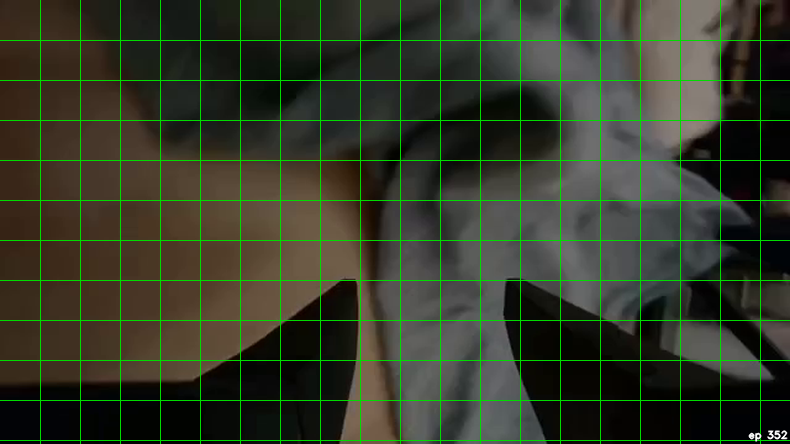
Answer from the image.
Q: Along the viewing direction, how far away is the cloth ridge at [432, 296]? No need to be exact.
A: around 18 centimeters
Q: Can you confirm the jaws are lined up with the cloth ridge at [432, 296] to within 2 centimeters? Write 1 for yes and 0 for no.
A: 0
